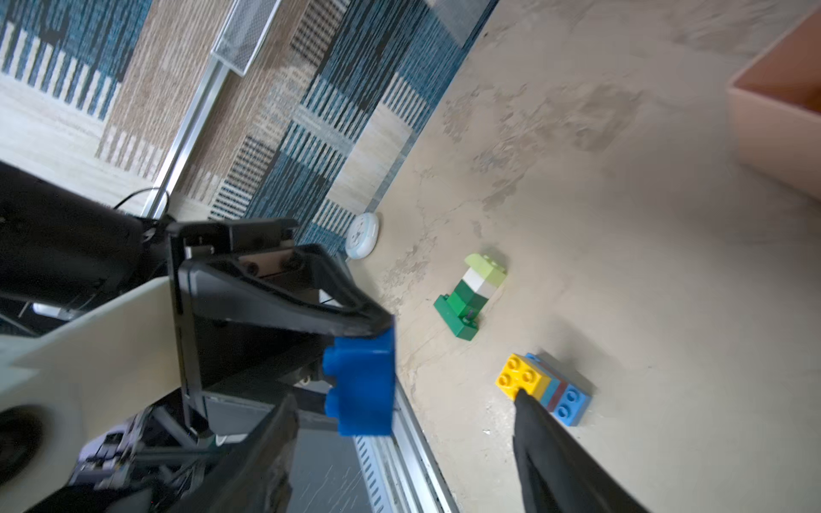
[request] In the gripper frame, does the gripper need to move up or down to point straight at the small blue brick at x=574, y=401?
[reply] down
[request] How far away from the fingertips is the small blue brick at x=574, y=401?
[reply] approx. 9.3 inches
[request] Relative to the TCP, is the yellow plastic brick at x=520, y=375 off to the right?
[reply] yes
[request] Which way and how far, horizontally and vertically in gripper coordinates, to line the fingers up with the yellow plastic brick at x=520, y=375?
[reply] right 3.8 inches, down 4.3 inches
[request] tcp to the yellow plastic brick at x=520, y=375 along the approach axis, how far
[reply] approx. 4.6 inches
